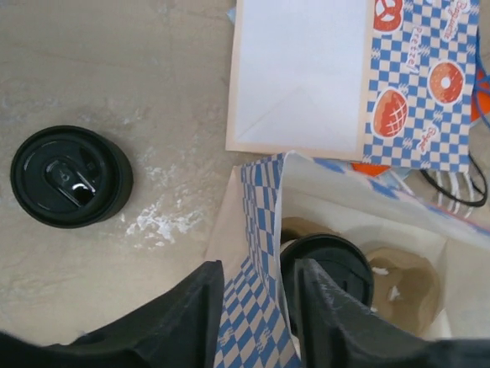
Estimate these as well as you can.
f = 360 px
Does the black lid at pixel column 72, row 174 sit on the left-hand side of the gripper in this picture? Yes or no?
yes
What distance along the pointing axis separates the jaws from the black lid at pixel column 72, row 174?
Close to 0.140 meters.
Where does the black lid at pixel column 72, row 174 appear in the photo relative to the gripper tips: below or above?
The black lid at pixel column 72, row 174 appears above the gripper tips in the photo.
